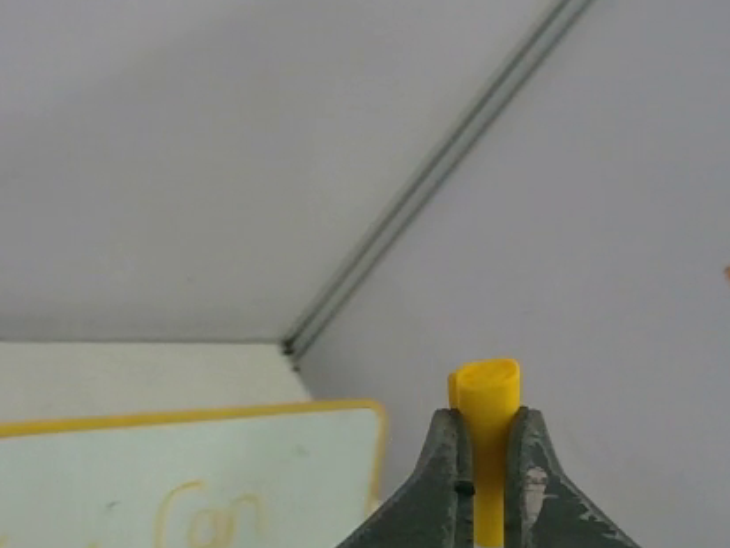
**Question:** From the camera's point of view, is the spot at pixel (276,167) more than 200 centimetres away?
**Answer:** No

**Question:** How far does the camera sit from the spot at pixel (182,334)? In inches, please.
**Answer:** 37.4 inches

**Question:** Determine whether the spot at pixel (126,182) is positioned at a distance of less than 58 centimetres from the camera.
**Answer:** No

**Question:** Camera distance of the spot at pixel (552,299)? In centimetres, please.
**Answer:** 85.7 centimetres

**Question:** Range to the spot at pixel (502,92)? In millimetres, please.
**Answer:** 909 millimetres

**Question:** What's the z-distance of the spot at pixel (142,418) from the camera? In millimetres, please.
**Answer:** 446 millimetres

